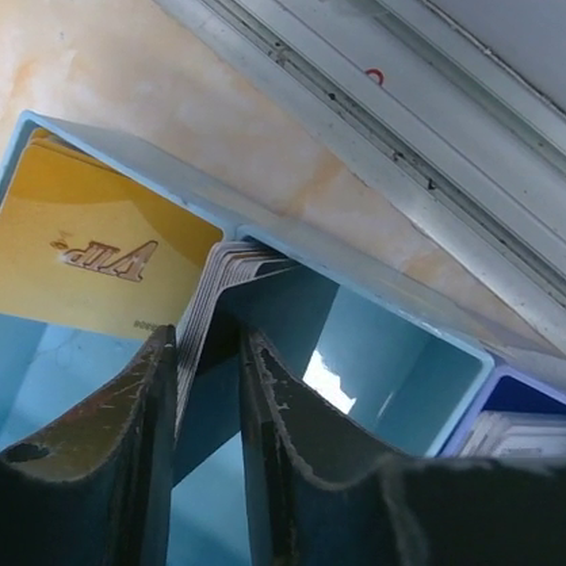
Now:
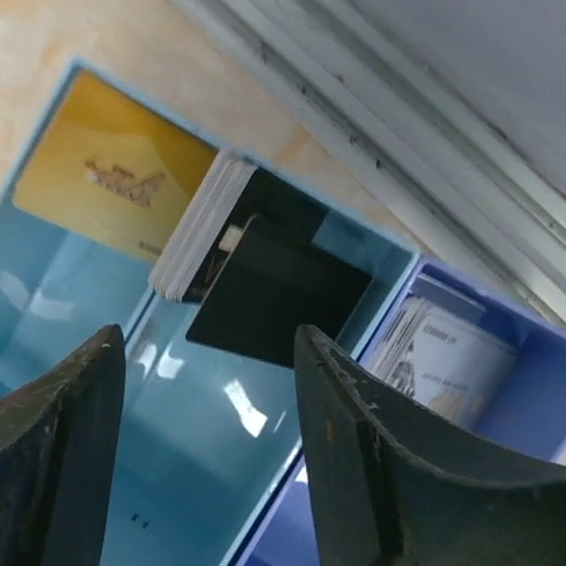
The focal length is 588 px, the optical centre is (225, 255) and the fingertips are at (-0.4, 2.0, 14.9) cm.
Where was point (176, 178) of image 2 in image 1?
[172, 242]
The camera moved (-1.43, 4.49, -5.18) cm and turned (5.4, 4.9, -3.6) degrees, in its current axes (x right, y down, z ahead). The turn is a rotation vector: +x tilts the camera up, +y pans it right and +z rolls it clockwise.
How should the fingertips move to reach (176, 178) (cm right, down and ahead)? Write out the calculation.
Same point in image 1: (172, 242)
Lens distortion: small
Without the rotation = (172, 242) rotated by (-5.4, -4.9, 3.6) degrees = (120, 293)
Disparity in y = 293 - 178 = 115 px
Pixels from centre = 293 - 255 = 38 px
Depth = (focal length * move down - pixels from centre * move ahead) / disparity = (588 * 4.49 - 38 * (-5.18)) / 115 = (2640.12 - (-196.84)) / 115 = 2836.96 / 115 = 24.7 cm
Right of the camera = (x - centre x) * depth / focal length = (176 - 225) * 24.7 / 588 = -2.1 cm
Down from the camera = (y - centre y) * depth / focal length = (178 - 255) * 24.7 / 588 = -3.2 cm
Offset = (right, down, depth) - fingertips = (-2.1, -3.2, 24.7) - (-0.4, 2.0, 14.9) = (-1.7, -5.2, 9.8) cm
Between the fingers? no
